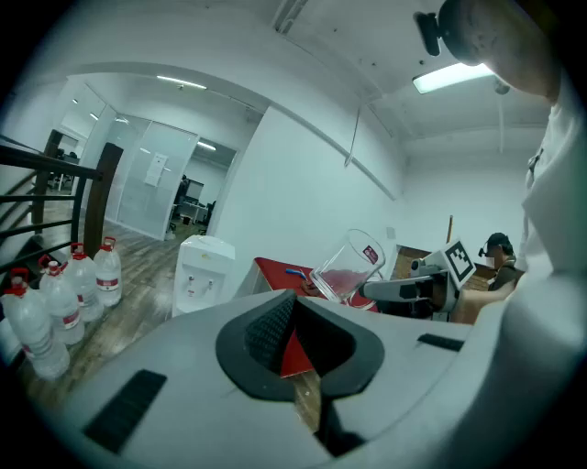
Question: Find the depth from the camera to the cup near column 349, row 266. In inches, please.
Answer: 6.9 in

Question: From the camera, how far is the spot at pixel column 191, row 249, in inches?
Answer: 23.8 in

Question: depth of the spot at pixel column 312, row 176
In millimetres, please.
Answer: 1316 mm

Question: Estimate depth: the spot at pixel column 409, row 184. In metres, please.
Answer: 1.974 m

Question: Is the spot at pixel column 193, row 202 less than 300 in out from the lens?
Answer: yep

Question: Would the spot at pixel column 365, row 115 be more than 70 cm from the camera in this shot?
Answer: yep

